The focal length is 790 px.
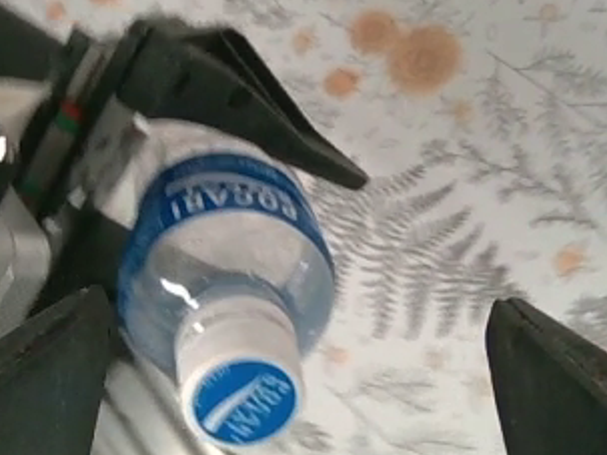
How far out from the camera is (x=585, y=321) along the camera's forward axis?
41.2 centimetres

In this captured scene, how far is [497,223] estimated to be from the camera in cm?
44.4

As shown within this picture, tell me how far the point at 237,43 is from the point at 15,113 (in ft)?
0.34

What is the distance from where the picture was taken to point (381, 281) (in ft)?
1.53

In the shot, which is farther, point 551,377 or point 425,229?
point 425,229

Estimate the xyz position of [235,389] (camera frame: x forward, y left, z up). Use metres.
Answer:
(0.182, 0.016, -0.037)

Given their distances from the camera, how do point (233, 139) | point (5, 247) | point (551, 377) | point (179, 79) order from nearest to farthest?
point (551, 377) → point (5, 247) → point (179, 79) → point (233, 139)

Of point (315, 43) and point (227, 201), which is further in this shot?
point (315, 43)

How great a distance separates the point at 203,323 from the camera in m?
0.19

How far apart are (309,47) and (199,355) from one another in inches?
14.75

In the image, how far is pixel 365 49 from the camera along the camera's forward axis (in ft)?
1.66

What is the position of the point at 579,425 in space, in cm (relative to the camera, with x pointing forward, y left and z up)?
(9.9, -3.5, -2.5)

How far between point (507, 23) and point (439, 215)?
124mm

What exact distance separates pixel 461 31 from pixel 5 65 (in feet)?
1.04

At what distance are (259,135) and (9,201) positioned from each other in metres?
0.10

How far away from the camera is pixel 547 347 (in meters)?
0.11

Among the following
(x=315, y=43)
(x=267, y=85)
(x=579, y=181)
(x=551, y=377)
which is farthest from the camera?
(x=315, y=43)

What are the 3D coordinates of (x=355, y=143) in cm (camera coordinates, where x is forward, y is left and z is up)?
(49.5, -3.3, 5.3)

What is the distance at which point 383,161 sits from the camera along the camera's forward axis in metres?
0.48

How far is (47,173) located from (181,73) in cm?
4.6

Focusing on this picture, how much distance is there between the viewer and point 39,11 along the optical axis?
0.65m

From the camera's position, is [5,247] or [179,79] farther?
[179,79]

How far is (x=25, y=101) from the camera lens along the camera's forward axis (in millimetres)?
203
